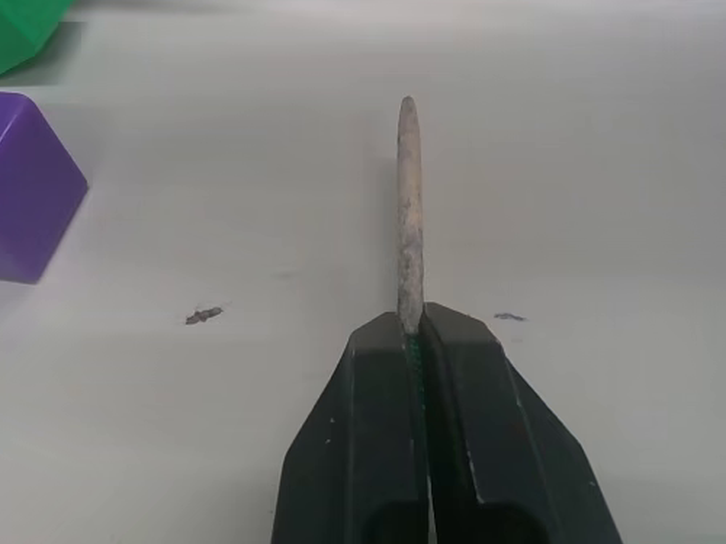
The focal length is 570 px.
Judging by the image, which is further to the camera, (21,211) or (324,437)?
(21,211)

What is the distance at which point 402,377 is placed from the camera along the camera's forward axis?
72mm

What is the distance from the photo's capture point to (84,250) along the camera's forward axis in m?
0.128

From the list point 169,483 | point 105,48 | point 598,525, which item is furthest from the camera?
point 105,48

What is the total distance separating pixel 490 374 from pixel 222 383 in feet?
0.181

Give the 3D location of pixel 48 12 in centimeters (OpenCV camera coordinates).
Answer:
(-8.2, -6.7, 14.6)

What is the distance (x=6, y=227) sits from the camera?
11.1 centimetres

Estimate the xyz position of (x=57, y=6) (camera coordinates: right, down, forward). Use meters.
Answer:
(-0.080, -0.070, 0.149)

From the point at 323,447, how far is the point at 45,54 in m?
0.155

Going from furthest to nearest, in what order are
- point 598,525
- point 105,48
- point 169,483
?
point 105,48 → point 169,483 → point 598,525

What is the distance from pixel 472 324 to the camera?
8.5cm

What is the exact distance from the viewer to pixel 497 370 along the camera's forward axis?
0.073m

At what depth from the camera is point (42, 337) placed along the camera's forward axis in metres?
0.117

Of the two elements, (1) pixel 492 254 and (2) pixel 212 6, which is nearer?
(1) pixel 492 254

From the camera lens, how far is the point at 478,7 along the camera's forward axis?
165mm

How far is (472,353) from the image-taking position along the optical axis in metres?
0.076

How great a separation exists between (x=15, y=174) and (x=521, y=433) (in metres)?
0.105

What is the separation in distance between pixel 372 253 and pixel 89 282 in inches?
2.43

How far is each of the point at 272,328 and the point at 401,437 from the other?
5.4 centimetres

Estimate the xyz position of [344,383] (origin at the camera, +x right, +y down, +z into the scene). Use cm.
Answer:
(-0.2, 1.4, 7.3)

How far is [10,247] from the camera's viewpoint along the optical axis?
0.114 m

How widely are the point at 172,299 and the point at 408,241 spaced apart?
2.03 inches

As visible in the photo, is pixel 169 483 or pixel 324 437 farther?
pixel 169 483
